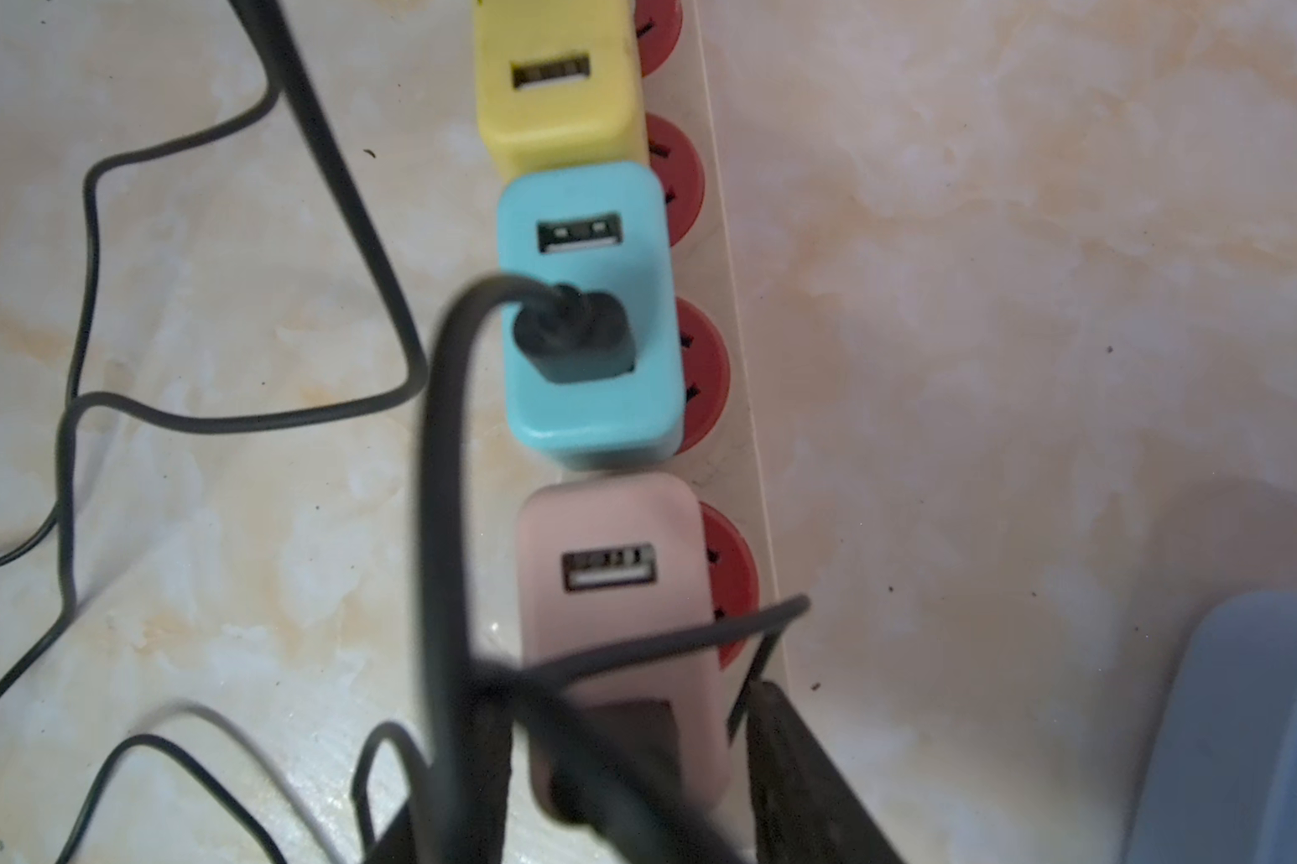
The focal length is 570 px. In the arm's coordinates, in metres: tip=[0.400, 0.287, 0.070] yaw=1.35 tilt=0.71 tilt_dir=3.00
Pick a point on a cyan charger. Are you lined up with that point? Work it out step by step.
Cyan charger: pixel (591, 414)
Where the gripper would land if lowered vertically: (645, 662)
Offset right in the picture ~ -0.004 m
Offset up in the picture ~ 0.043 m
Picture right, in the arm's axes = (cos(yaw), sin(yaw)) = (cos(1.35), sin(1.35)) = (0.219, 0.976)
Picture up, in the arm's axes = (-sin(yaw), cos(yaw)) = (-0.976, 0.219)
Move = offset right * picture right + offset up * picture up = -0.004 * (0.219, 0.976) + 0.043 * (-0.976, 0.219) = (-0.043, 0.006) m
Target = tip + move = (0.400, 0.287) + (-0.043, 0.006) = (0.357, 0.293) m
Distance to move = sqrt((-0.043)**2 + 0.006**2) = 0.043 m
Lined up (within 0.02 m)? 0.043 >= 0.02, so no
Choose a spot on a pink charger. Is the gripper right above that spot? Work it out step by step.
Pink charger: pixel (612, 614)
Where the gripper would land if lowered vertically: (645, 662)
Offset right in the picture ~ -0.001 m
Offset up in the picture ~ 0.018 m
Picture right, in the arm's axes = (cos(yaw), sin(yaw)) = (cos(1.35), sin(1.35)) = (0.219, 0.976)
Picture up, in the arm's axes = (-sin(yaw), cos(yaw)) = (-0.976, 0.219)
Move = offset right * picture right + offset up * picture up = -0.001 * (0.219, 0.976) + 0.018 * (-0.976, 0.219) = (-0.018, 0.003) m
Target = tip + move = (0.400, 0.287) + (-0.018, 0.003) = (0.382, 0.290) m
Distance to move = sqrt((-0.018)**2 + 0.003**2) = 0.018 m
Lined up (within 0.02 m)? 0.018 < 0.02, so yes
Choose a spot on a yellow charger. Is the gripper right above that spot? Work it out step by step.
Yellow charger: pixel (558, 118)
Where the gripper would land if lowered vertically: (645, 662)
Offset right in the picture ~ -0.009 m
Offset up in the picture ~ 0.087 m
Picture right, in the arm's axes = (cos(yaw), sin(yaw)) = (cos(1.35), sin(1.35)) = (0.219, 0.976)
Picture up, in the arm's axes = (-sin(yaw), cos(yaw)) = (-0.976, 0.219)
Move = offset right * picture right + offset up * picture up = -0.009 * (0.219, 0.976) + 0.087 * (-0.976, 0.219) = (-0.087, 0.010) m
Target = tip + move = (0.400, 0.287) + (-0.087, 0.010) = (0.313, 0.297) m
Distance to move = sqrt((-0.087)**2 + 0.010**2) = 0.088 m
Lined up (within 0.02 m)? 0.088 >= 0.02, so no
